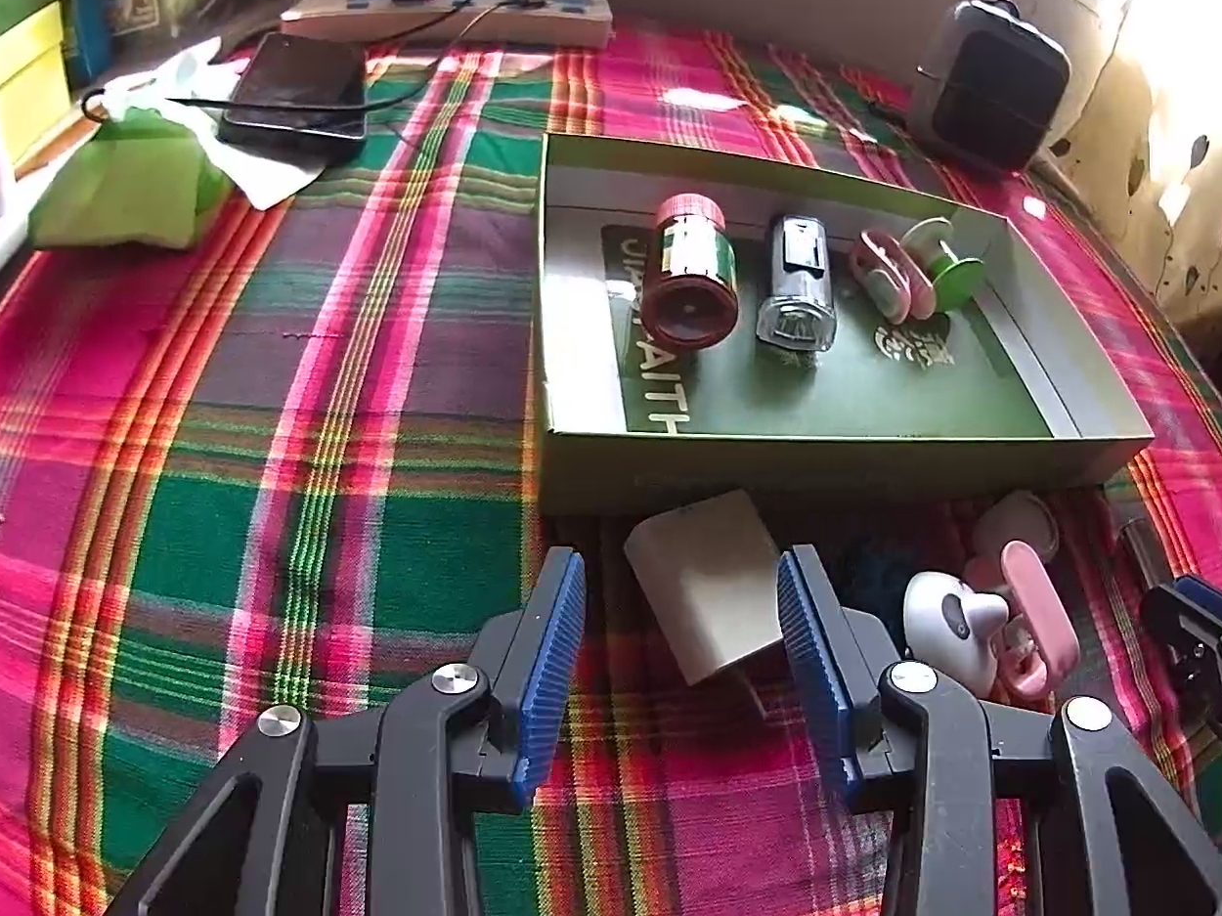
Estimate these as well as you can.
which direction does the green box at [836, 453] have to move sideways to be centered in the pic?

Left

which way does the white charger block at [709, 604] need to move to get to the green spool? left or right?

Right

right or left: where does the pink clip have to go to get to the phone?

Left

The red-capped bottle at [691, 277] needs to end up where the white charger block at [709, 604] is; how far left/right, up/down and forward/back should it go by the camera's axes? (Unit: inches)

Right 0.1 inches / down 3.3 inches / back 2.0 inches

